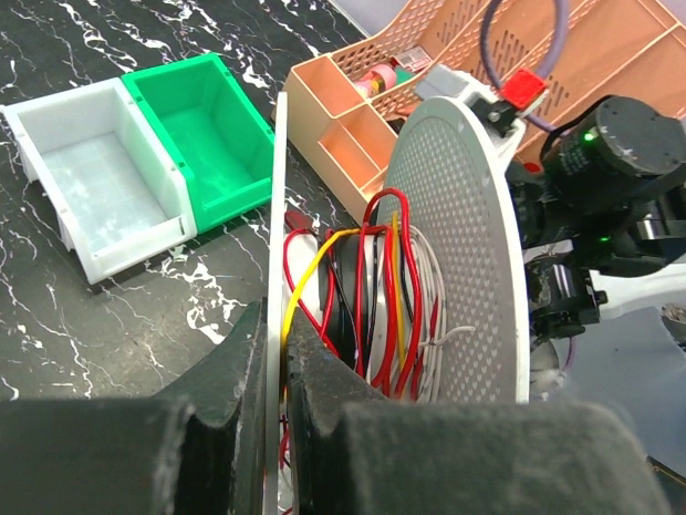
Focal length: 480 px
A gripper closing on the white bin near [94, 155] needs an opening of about 0.12 m.
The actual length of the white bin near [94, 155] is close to 0.19 m.
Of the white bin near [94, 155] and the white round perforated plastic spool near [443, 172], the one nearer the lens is the white round perforated plastic spool.
